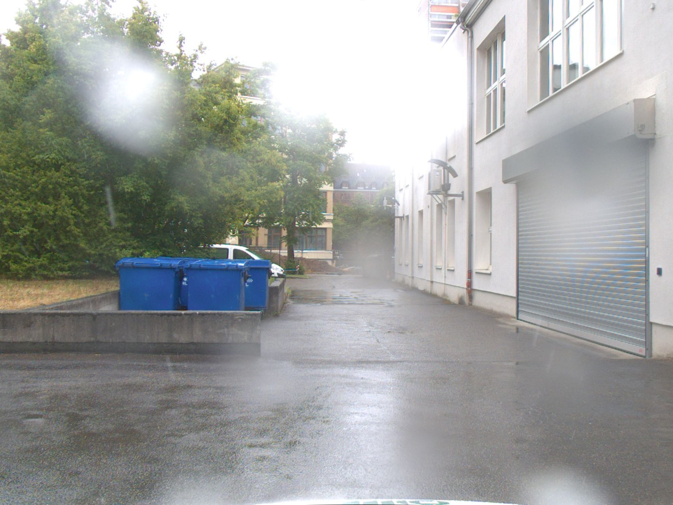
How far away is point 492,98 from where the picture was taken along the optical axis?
20.1m

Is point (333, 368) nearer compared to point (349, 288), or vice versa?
point (333, 368)

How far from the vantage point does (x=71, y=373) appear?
849cm

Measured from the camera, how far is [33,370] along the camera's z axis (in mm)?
8522

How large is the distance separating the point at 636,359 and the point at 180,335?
635 cm

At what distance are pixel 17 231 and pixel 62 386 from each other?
11.0 metres

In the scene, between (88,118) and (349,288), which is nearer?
(88,118)

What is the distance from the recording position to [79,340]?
358 inches

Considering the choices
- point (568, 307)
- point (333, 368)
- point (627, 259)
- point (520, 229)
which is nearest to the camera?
point (333, 368)

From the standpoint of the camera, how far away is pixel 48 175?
16.5m

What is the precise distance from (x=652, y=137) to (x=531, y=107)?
6.04m

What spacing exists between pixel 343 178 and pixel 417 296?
2615cm

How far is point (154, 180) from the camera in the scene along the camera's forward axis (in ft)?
63.0

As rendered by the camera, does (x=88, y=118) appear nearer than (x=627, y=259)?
No

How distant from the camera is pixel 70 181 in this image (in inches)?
657

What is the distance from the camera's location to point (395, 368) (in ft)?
28.6

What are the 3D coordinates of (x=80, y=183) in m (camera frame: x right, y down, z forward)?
(-6.41, -1.64, 17.23)

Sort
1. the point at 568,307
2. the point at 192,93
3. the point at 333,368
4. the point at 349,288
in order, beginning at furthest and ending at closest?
the point at 349,288, the point at 192,93, the point at 568,307, the point at 333,368

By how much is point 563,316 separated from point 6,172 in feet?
44.5

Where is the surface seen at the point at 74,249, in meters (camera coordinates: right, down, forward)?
(-6.75, -0.07, 17.78)

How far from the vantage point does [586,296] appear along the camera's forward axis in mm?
12567

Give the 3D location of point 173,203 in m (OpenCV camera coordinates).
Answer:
(-4.30, -1.22, 18.08)

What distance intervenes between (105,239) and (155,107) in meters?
3.45
